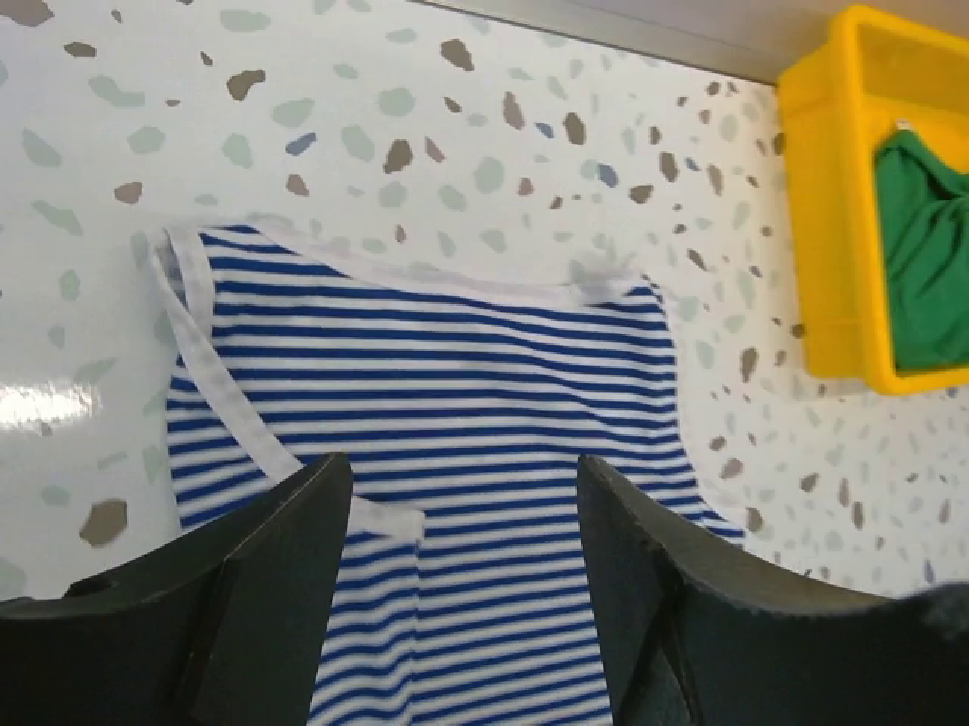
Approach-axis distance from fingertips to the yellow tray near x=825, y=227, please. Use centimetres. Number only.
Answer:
24.6
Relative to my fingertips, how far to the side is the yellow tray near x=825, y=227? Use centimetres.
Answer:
23.0 right
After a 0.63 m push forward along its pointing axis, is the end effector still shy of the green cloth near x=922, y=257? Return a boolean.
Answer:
False
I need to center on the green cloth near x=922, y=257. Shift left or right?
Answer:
right
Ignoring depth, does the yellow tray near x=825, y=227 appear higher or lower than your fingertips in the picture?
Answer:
Higher
